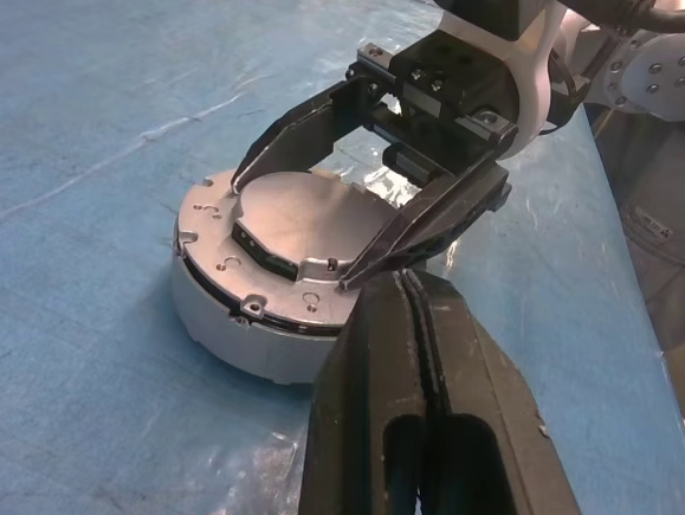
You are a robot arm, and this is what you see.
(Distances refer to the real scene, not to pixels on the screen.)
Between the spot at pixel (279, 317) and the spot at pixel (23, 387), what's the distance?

About 82 mm.

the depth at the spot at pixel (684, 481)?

About 176 mm.

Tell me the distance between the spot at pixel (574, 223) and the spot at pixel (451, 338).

About 270 mm.

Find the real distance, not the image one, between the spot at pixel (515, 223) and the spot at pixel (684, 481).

About 154 mm.

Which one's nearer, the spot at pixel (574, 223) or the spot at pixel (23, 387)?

The spot at pixel (23, 387).

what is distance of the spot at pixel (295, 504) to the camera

About 137 mm.

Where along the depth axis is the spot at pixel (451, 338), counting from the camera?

About 71 mm.

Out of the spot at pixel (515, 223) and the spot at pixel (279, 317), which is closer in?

The spot at pixel (279, 317).

